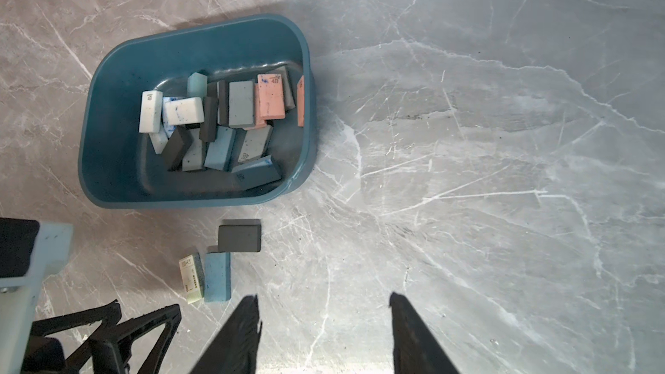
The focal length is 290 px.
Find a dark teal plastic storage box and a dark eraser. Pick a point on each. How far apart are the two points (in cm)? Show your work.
Dark teal plastic storage box: pixel (236, 49), depth ≈ 31.0 cm
Dark eraser: pixel (179, 143), depth ≈ 31.0 cm
Difference in the image plane ≈ 11.3 cm
Depth difference = 31.0 − 31.0 = 0.0 cm
Total distance = √(difference in the image plane² + depth difference²) = √(11.3² + 0.0²) = 11.3 cm
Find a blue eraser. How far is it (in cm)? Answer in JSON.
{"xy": [219, 260], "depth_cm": 29.2}
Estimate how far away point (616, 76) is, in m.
0.245
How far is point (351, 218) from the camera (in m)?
0.277
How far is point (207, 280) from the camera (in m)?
0.291
